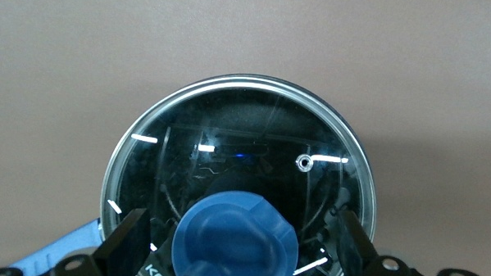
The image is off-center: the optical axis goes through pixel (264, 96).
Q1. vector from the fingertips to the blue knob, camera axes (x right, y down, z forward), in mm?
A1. (-5, 10, -7)

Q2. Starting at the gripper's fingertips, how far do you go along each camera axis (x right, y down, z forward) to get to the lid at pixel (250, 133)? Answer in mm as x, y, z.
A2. (1, -38, 44)

